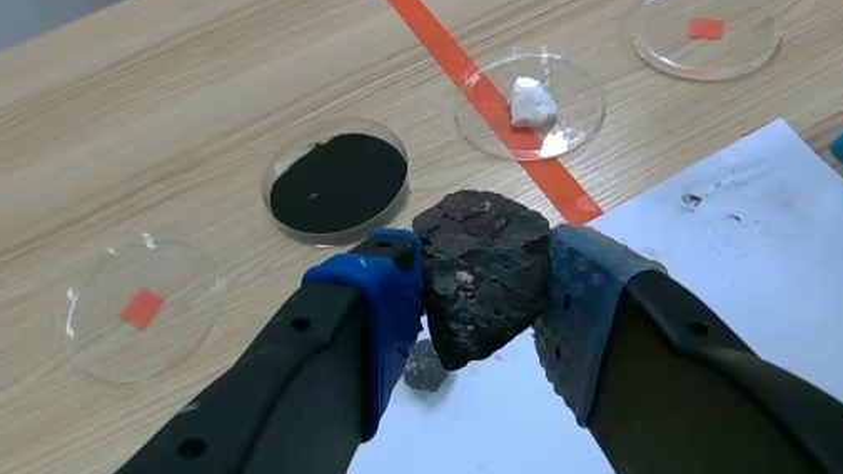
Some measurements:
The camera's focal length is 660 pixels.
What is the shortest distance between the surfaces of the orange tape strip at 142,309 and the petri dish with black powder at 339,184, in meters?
0.075
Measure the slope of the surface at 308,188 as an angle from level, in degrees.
2
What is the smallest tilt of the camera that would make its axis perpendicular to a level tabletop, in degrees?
36
